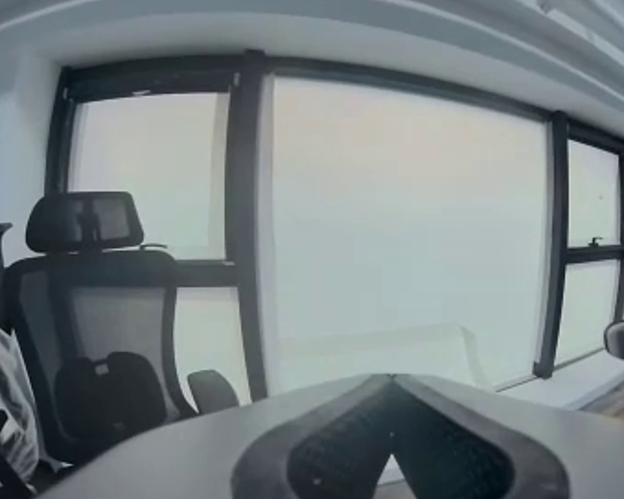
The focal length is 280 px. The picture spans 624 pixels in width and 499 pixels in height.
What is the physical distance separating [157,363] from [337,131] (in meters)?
1.083

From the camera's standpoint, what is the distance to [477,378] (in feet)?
4.387

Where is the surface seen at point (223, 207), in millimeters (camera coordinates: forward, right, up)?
(1149, -364, 169)

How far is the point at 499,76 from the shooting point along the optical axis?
3.080 feet

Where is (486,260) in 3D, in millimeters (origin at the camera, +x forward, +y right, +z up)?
(1262, 909, -68)

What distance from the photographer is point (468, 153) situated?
1.190 metres

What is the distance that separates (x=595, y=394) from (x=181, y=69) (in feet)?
9.170

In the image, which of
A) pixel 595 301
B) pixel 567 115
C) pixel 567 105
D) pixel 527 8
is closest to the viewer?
pixel 527 8

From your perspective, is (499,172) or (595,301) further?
(595,301)

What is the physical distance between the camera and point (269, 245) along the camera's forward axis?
1186mm

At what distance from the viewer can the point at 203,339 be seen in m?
1.209

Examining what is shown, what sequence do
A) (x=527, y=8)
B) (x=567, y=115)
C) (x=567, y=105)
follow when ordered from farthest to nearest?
(x=567, y=115) > (x=567, y=105) > (x=527, y=8)

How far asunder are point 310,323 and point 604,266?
2115 millimetres

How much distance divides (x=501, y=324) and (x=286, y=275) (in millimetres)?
1222

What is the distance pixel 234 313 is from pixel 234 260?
0.791 feet

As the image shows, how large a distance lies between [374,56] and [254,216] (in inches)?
32.57

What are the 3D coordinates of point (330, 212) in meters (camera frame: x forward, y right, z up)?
(1.193, 0.076, 0.158)

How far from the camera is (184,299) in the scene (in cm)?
118.5

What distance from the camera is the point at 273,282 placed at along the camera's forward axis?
1208 millimetres

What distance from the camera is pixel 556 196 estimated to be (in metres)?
1.192

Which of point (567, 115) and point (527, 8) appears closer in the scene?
point (527, 8)

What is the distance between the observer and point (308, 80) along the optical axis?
3.680 feet

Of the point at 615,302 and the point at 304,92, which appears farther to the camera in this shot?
the point at 615,302
